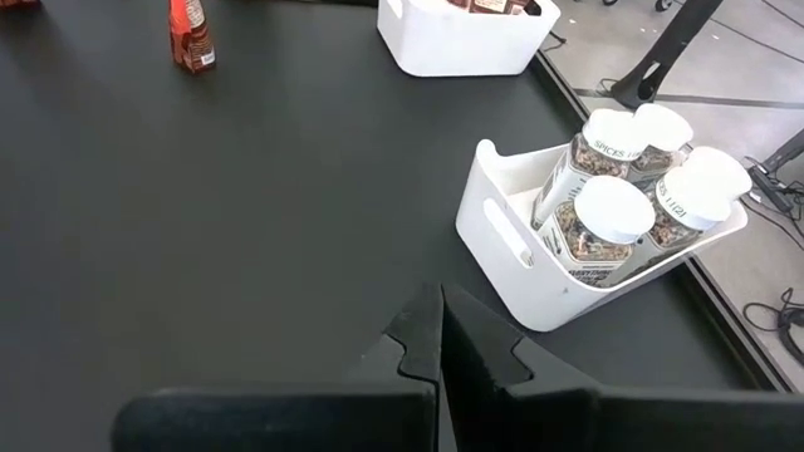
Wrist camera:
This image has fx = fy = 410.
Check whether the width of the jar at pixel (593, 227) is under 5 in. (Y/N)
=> Y
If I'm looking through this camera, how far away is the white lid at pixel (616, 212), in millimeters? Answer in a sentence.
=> The camera is separated from the white lid at pixel (616, 212) by 242 mm.
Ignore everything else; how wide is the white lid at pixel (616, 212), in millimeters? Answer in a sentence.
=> The white lid at pixel (616, 212) has a width of 44 mm.
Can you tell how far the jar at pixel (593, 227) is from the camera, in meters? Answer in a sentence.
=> In this image, the depth of the jar at pixel (593, 227) is roughly 0.242 m.
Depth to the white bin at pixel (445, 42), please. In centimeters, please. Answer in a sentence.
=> The z-distance from the camera to the white bin at pixel (445, 42) is 45.5 cm.
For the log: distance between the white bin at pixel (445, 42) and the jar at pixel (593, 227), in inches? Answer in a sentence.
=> The actual distance between the white bin at pixel (445, 42) and the jar at pixel (593, 227) is close to 12.0 in.
